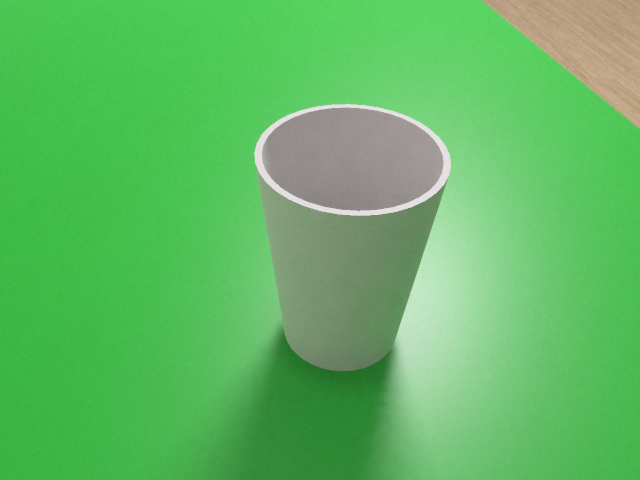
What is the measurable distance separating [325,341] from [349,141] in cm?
9.4

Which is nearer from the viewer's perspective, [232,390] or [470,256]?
[232,390]

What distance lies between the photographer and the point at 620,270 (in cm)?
42.0

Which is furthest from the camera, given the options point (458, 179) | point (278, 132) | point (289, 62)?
point (289, 62)

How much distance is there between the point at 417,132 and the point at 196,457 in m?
0.17

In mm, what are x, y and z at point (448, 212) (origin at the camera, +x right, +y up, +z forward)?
(79, 17, 455)

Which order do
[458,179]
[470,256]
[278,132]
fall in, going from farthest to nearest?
[458,179] > [470,256] > [278,132]

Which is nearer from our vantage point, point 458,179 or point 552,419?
point 552,419

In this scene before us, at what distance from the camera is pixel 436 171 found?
31.9 cm

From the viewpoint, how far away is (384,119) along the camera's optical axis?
33.9cm

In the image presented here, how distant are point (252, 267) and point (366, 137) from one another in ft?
0.35

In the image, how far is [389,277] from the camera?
1.026ft

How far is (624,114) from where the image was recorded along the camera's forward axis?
7.608ft

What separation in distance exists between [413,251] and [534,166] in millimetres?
219

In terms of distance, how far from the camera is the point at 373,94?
0.56 meters

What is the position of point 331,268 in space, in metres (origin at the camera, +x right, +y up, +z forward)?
(0.005, -0.012, 0.304)

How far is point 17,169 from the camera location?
475 mm

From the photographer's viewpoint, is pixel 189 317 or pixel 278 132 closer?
pixel 278 132

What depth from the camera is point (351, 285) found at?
31.0 centimetres

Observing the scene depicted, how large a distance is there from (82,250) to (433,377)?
207 mm

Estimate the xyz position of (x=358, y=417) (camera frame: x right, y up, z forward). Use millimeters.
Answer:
(18, -81, 338)

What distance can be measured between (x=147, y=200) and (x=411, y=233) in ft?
0.70

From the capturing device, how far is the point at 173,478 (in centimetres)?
31.2
